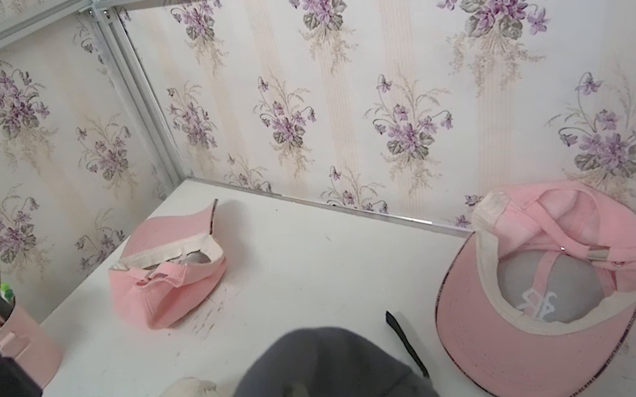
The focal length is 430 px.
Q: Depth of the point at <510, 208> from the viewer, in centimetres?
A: 58.6cm.
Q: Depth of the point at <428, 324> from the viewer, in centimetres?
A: 55.4cm.
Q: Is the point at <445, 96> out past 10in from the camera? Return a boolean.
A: True
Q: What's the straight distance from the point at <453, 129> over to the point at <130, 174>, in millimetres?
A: 639mm.
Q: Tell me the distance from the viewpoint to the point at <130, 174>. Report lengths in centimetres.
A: 87.1cm.
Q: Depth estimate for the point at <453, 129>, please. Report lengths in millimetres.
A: 605mm.
